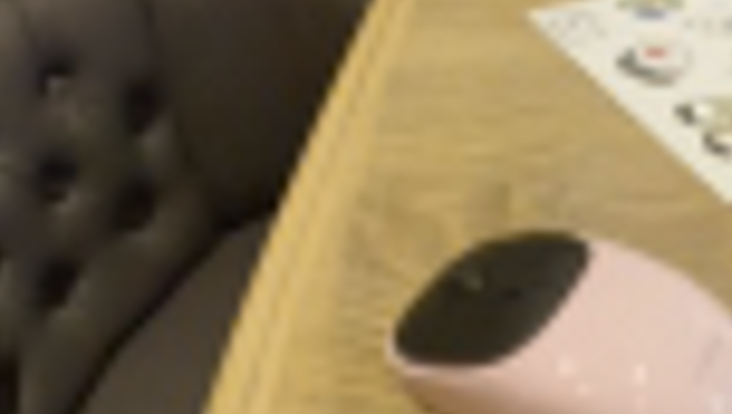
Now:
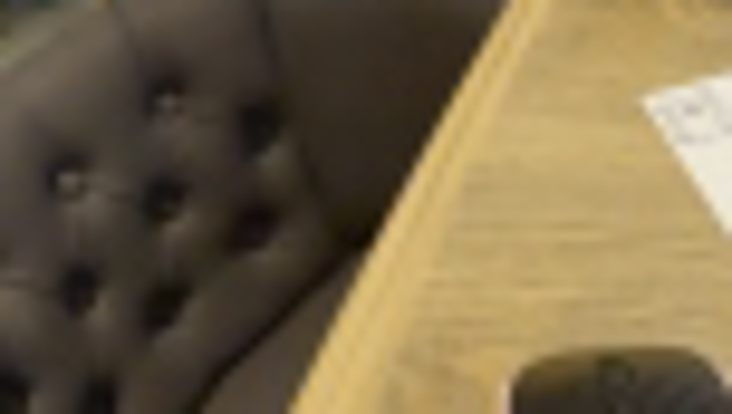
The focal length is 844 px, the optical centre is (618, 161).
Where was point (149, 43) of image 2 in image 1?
[41, 25]
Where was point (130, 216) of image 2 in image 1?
[24, 194]
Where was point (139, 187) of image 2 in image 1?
[33, 166]
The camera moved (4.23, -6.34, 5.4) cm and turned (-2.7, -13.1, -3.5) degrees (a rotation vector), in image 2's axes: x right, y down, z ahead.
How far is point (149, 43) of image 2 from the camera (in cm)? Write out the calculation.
In image 1: (41, 25)
Lens distortion: too large to triangulate
Estimated depth ≈ 53.1 cm
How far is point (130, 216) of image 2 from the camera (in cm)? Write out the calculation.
In image 1: (24, 194)
Lens distortion: too large to triangulate
Estimated depth ≈ 52.0 cm
